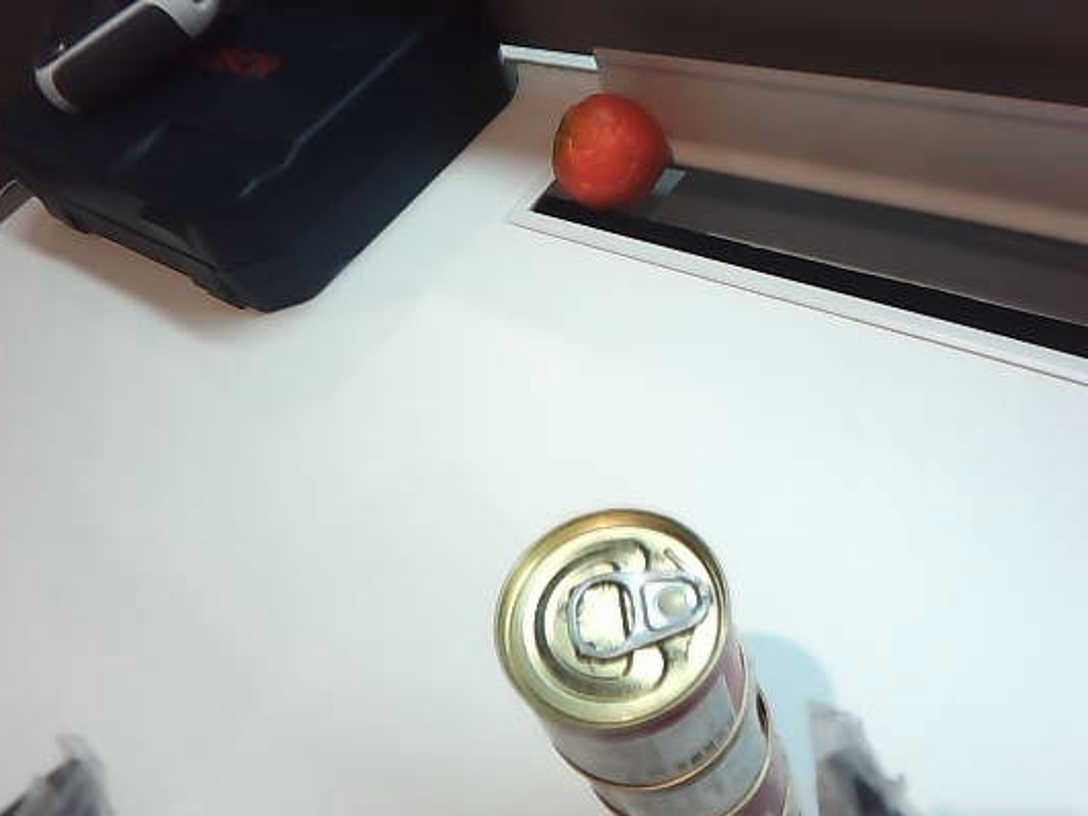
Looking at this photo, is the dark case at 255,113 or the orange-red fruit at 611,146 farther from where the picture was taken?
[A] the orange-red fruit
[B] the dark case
[B]
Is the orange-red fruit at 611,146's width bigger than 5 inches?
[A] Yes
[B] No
[B]
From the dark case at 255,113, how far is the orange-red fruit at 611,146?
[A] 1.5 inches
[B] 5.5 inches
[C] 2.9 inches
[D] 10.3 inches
[D]
